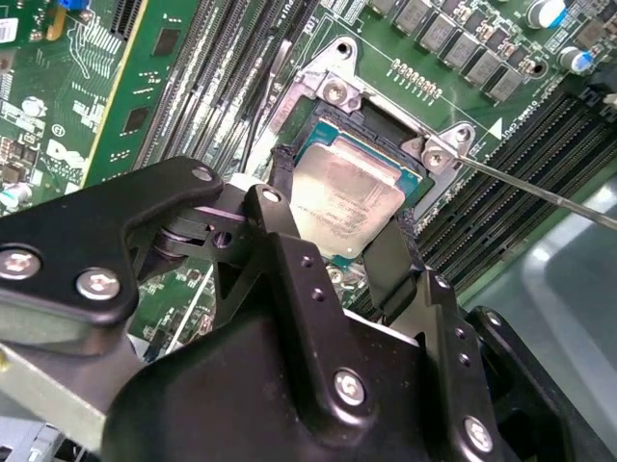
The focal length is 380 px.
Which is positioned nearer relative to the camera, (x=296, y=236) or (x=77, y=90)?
(x=296, y=236)

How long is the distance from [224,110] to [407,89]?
6.9 cm

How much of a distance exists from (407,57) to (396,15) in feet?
0.05

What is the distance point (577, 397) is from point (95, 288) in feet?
0.49

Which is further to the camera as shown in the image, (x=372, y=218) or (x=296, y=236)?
(x=372, y=218)

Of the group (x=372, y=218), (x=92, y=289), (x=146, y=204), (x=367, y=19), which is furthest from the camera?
(x=372, y=218)

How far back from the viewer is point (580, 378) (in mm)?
130

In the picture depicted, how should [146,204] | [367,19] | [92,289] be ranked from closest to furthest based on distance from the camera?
[92,289] → [146,204] → [367,19]

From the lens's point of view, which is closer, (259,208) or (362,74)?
(259,208)

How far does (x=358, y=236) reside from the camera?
154 mm

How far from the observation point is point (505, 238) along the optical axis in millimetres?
169

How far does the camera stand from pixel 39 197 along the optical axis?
174 millimetres

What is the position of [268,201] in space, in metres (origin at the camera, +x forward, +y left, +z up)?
(0.106, 0.011, 0.008)

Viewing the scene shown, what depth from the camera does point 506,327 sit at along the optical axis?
114 mm

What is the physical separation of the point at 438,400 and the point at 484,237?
0.374ft

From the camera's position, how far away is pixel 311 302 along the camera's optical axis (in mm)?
75

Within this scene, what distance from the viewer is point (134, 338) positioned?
0.22 m

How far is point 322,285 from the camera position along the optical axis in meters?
0.08

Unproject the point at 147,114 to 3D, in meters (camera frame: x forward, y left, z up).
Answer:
(0.140, 0.059, 0.043)

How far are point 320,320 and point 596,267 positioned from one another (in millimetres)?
133

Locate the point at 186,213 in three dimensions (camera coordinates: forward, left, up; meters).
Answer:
(0.097, 0.031, 0.004)

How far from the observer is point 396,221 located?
0.482 ft

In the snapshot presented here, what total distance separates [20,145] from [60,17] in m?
0.06
